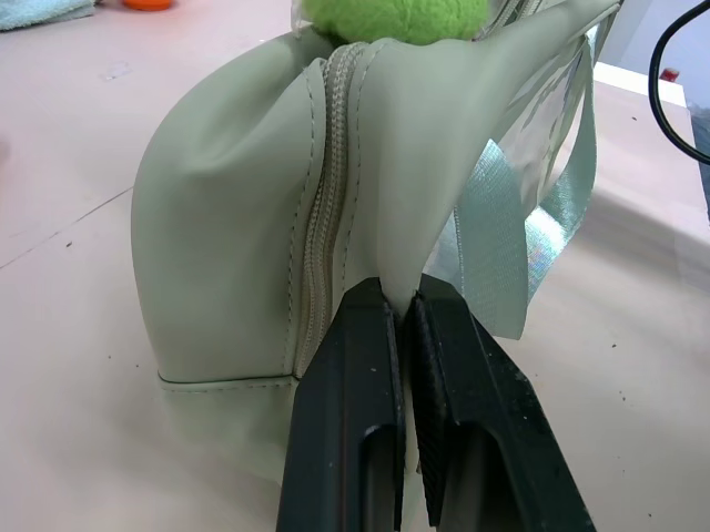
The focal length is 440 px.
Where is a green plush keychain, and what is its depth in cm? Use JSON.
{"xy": [407, 21], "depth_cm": 10.6}
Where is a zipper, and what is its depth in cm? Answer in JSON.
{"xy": [338, 69], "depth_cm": 9.4}
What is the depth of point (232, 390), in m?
0.115
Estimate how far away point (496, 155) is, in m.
0.108
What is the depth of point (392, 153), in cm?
8.7
